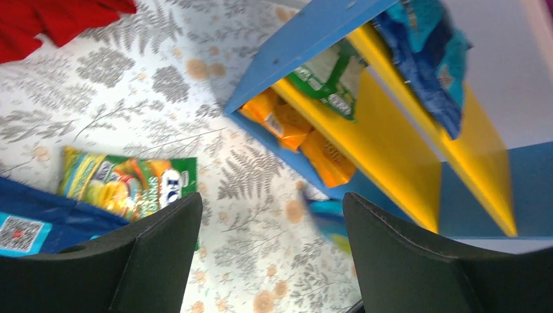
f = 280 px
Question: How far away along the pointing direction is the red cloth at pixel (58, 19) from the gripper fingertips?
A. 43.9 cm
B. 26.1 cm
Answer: B. 26.1 cm

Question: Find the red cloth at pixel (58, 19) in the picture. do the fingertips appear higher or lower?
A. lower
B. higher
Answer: A. lower

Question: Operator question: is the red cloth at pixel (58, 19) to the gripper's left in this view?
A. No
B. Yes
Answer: B. Yes

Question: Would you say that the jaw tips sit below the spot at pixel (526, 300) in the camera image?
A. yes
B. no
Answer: B. no

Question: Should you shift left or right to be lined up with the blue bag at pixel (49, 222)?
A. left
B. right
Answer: A. left

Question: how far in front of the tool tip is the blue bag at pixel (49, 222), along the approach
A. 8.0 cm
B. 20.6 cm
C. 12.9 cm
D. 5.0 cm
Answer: D. 5.0 cm

